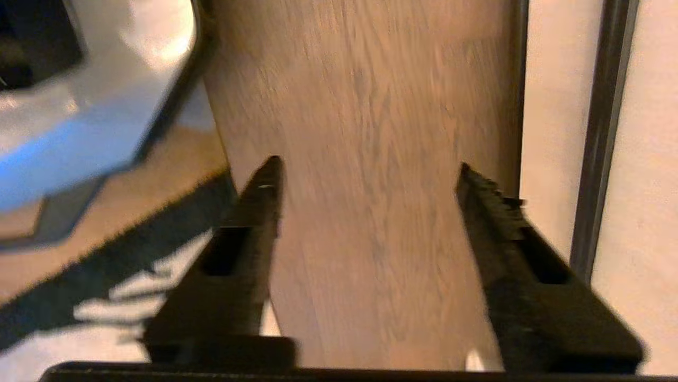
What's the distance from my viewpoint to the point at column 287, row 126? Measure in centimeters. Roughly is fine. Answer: Approximately 57 centimeters.
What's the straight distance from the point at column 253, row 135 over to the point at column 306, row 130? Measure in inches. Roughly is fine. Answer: That's roughly 3 inches.
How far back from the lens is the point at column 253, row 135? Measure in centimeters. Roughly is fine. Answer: Roughly 56 centimeters.
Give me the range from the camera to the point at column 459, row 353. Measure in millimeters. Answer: 812 millimeters.
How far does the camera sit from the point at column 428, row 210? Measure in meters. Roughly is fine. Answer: Around 0.66 meters.
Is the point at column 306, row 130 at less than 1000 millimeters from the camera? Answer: Yes.
